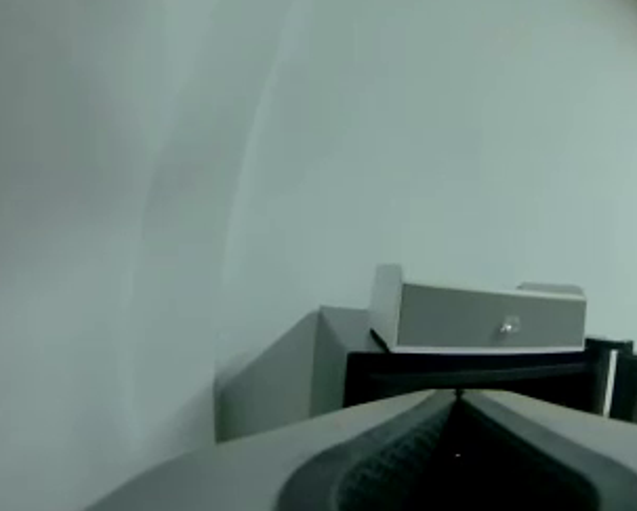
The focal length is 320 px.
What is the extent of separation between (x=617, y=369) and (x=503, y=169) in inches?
21.24

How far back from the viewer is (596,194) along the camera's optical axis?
67.7 cm

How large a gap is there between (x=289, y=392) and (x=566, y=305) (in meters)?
0.528

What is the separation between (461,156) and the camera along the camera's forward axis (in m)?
0.649

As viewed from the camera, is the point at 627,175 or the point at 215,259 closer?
the point at 215,259

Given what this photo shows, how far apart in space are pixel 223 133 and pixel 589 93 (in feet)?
3.435

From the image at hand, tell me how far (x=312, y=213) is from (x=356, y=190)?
0.324 ft

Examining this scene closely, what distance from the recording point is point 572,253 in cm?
67.5

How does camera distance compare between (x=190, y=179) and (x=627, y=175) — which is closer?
(x=190, y=179)

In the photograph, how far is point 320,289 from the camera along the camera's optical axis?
63.5cm

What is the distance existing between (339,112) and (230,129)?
0.705 feet

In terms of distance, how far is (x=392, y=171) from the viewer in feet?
2.091

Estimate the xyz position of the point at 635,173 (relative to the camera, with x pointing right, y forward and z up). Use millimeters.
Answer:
(1046, 685, 277)

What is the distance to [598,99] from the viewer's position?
26.49 inches

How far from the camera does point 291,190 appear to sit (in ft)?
2.046

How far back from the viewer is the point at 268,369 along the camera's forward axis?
63.2cm

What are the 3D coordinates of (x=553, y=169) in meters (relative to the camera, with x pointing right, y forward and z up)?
(0.614, 0.666, 0.234)

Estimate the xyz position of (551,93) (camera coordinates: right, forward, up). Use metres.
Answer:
(0.631, 0.662, 0.475)

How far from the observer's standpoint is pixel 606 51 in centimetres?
67.2

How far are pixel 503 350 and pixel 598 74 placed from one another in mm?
1080
